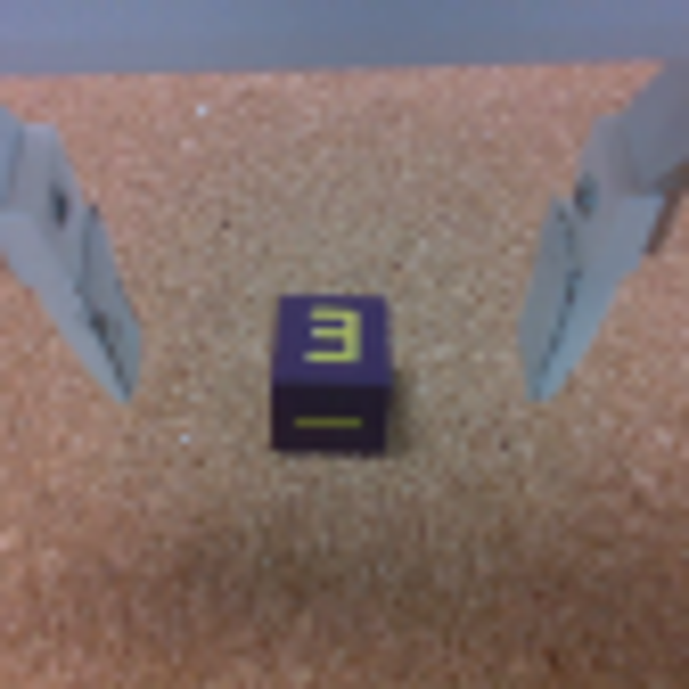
Input: I'd like to know which is nearer the camera: the surface at [258, 356] or the surface at [643, 660].
Output: The surface at [643, 660].
Input: Which sits in front relative to the camera, the surface at [471, 586] or the surface at [529, 127]?
Output: The surface at [471, 586].
Input: I wonder if the surface at [586, 611] is further away from the camera than the surface at [529, 192]. Yes or no?
Output: No.
Input: Check: the surface at [266, 578] nearer than 20 in to camera? Yes or no?
Output: Yes.
